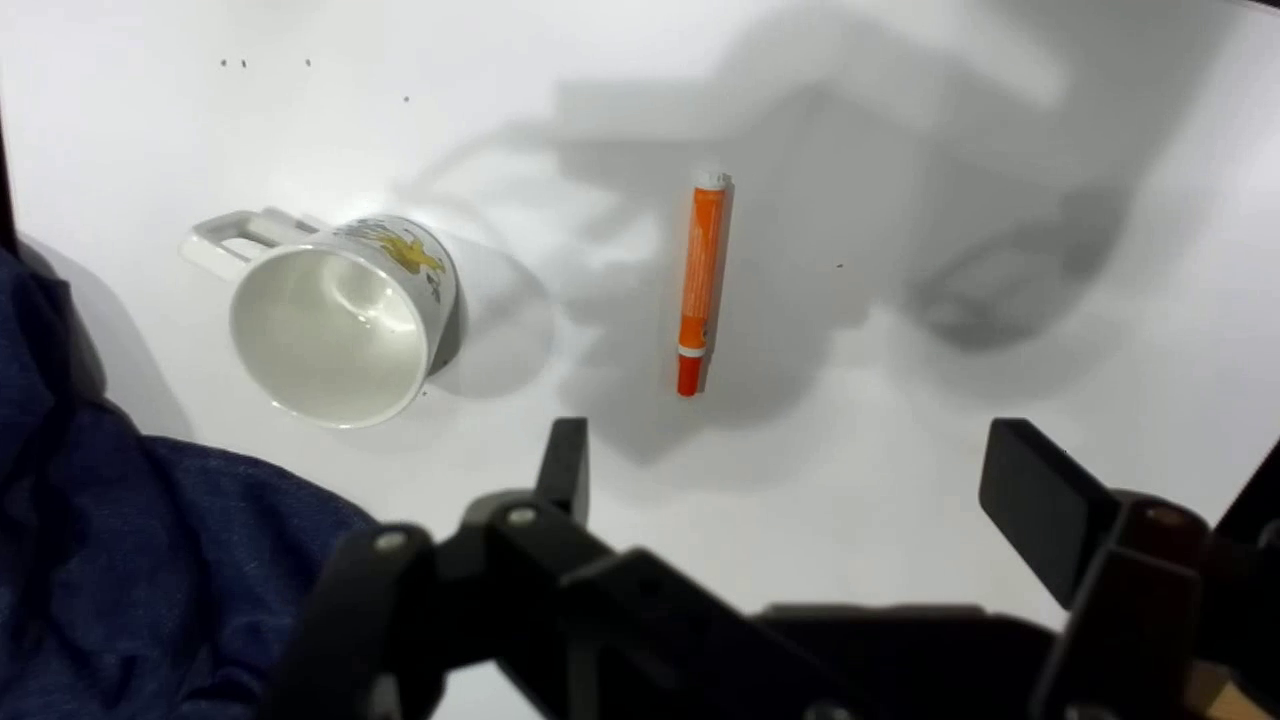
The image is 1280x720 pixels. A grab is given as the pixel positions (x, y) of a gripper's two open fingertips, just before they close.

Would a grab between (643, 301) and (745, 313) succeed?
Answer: Yes

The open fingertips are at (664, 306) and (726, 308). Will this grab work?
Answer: Yes

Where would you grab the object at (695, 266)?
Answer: [[664, 283], [730, 288]]

